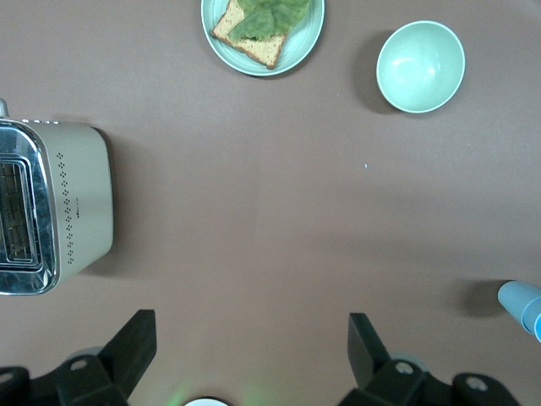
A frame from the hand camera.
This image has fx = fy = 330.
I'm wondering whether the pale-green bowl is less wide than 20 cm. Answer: Yep.
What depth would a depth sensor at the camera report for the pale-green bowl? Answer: Around 53.5 cm.
